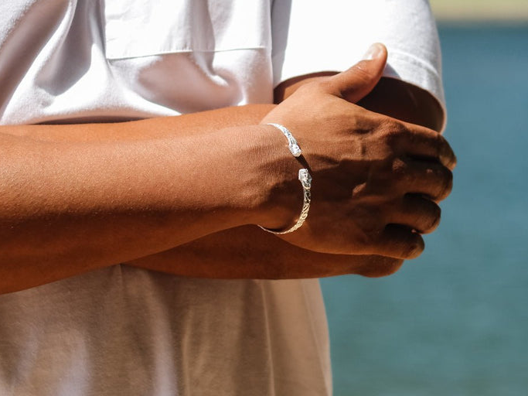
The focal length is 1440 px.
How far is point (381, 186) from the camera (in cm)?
90.9
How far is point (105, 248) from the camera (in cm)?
85.2
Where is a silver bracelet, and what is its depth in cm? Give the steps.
Position in the image: (302, 179)
Edges: (288, 130), (297, 228)
Apparent size = √((297 − 288)² + (228 − 130)²) = 98 px
Real size ≈ 6.0 cm
Distance = focal length × real size ÷ apparent size = 1440 × 6.0 ÷ 98 = 88.2 cm
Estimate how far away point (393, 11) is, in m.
0.961
